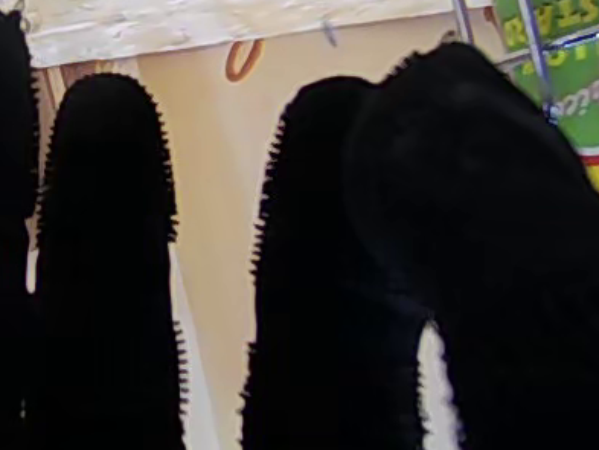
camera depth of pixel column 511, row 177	2.9 inches
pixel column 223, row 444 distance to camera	15.4 inches
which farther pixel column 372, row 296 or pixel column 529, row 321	Pixel column 372, row 296
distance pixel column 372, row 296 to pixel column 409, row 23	15.7 inches
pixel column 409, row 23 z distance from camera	19.3 inches
